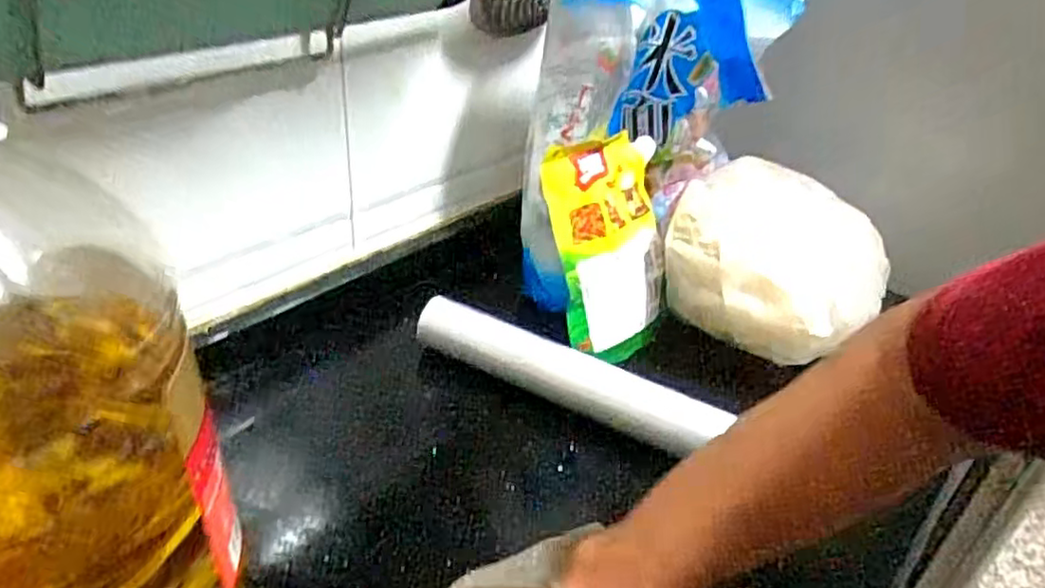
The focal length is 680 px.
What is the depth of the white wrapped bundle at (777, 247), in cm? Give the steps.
Endpoints: (670, 217), (881, 310)
Actual size ≈ 21.9 cm
Size in pixels = √((881 - 670)² + (310 - 217)²) = 231 px
Distance from the camera = focal length · actual size / size in pixels = 680 · 21.9 / 231 = 64.5 cm
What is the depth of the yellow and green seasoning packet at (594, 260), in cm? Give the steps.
Endpoints: (598, 139), (612, 363)
Actual size ≈ 20.2 cm
Size in pixels = √((612 - 598)² + (363 - 139)²) = 224 px
Distance from the camera = focal length · actual size / size in pixels = 680 · 20.2 / 224 = 61.3 cm
